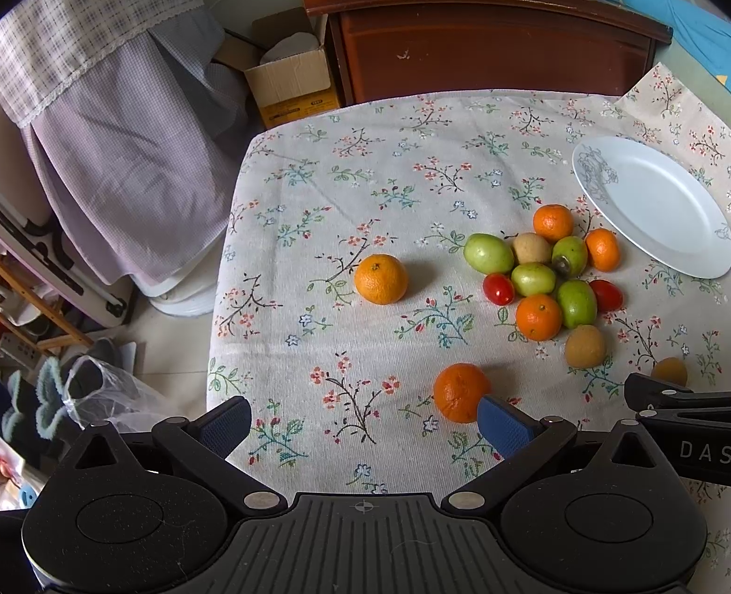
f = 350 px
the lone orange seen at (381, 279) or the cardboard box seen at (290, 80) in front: lone orange
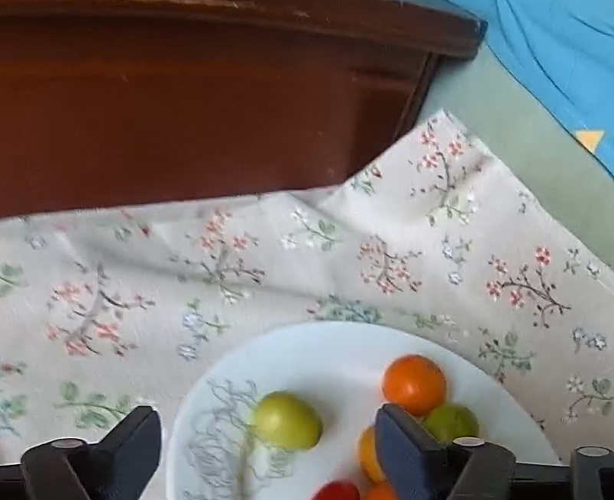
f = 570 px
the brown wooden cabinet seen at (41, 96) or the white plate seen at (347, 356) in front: brown wooden cabinet
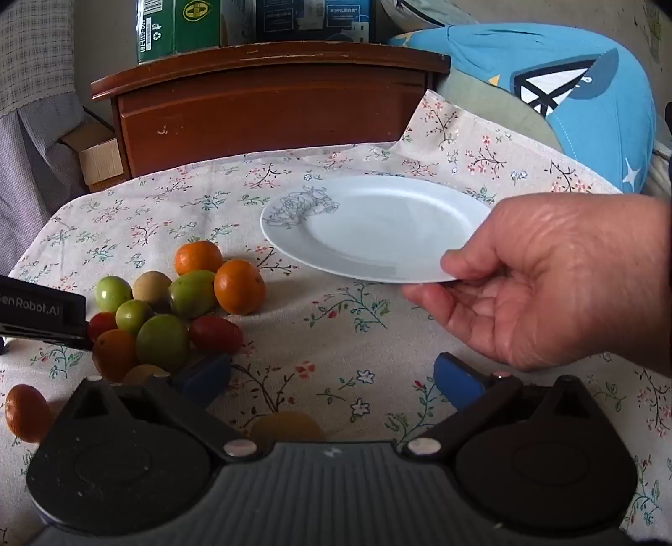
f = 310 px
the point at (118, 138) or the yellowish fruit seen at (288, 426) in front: yellowish fruit seen at (288, 426)
